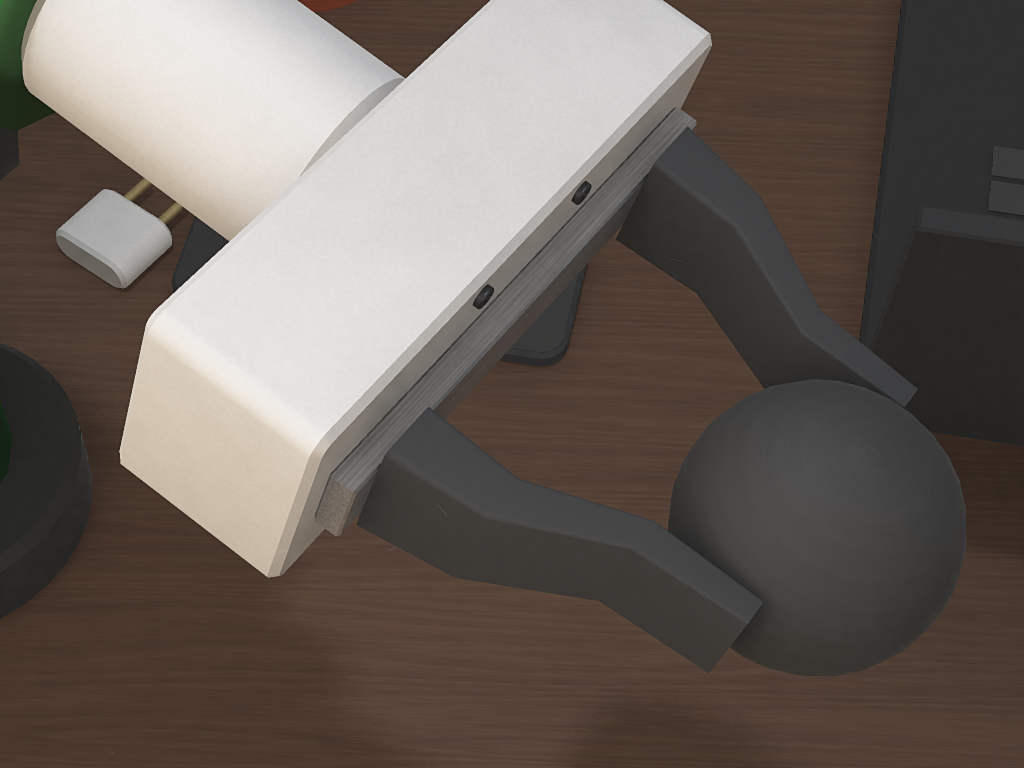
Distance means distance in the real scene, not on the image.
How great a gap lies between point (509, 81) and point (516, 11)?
0.061 ft

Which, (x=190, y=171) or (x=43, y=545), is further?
(x=43, y=545)

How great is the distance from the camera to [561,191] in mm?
413

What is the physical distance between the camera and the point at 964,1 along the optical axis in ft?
3.121

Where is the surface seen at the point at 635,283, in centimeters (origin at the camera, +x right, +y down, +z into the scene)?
(5.0, -4.0, 87.6)

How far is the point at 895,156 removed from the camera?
0.899 meters

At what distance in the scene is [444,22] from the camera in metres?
0.959

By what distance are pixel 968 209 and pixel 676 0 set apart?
0.172m

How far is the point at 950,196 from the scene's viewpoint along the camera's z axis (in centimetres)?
88.7

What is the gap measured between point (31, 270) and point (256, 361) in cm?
52.6

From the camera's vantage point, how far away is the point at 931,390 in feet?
2.565

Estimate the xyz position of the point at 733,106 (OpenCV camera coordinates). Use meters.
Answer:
(0.095, -0.118, 0.931)

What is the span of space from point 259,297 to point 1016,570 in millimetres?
483

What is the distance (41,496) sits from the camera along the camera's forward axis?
77.5 cm

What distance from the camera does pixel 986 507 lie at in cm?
81.5

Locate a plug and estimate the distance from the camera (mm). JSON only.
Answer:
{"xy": [117, 235], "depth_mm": 868}

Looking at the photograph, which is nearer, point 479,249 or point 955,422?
point 479,249

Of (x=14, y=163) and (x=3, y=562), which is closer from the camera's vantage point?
(x=14, y=163)
